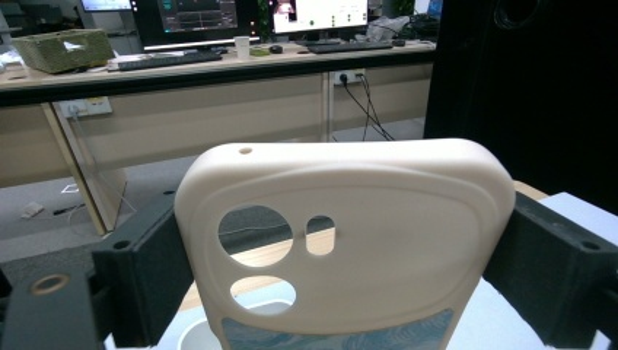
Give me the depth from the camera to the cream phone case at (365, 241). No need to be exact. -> Roughly 8 cm from the viewpoint.
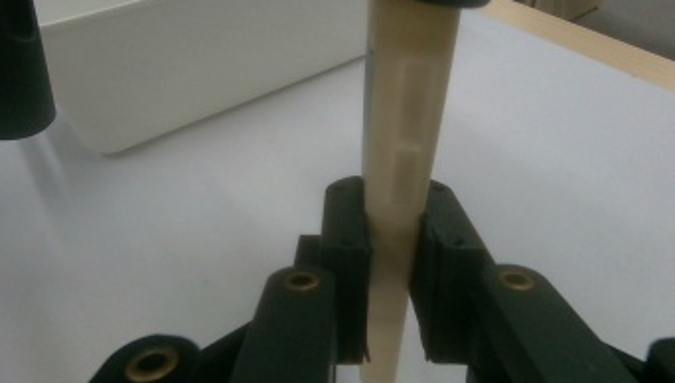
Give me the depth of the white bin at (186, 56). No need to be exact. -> Roughly 27 cm from the viewpoint.
